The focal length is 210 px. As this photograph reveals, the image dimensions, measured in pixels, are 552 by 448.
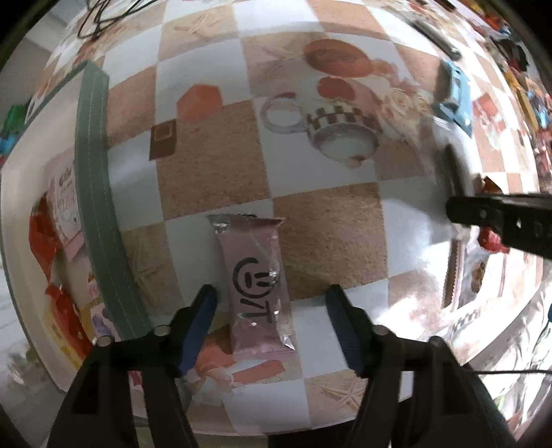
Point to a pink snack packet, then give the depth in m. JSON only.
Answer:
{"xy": [254, 275], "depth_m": 0.119}

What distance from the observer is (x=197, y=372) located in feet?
0.432

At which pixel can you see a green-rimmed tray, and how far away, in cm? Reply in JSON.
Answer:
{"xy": [92, 207], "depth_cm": 10.1}

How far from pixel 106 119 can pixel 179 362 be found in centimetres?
17.3

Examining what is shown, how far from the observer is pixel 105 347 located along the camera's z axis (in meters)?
0.056

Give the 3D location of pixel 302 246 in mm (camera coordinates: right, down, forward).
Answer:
(18, 7, 123)

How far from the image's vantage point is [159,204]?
0.120 metres

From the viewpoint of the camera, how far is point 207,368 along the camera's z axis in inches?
5.16

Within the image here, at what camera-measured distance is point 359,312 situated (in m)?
0.089

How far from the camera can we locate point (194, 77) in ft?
0.368

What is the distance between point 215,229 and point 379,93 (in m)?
0.147

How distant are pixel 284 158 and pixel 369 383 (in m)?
0.117

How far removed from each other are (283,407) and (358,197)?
16.6cm

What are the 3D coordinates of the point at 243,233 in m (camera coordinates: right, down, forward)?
(-0.016, 0.000, 0.118)

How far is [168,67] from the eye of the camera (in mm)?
110

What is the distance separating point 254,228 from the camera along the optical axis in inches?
4.66
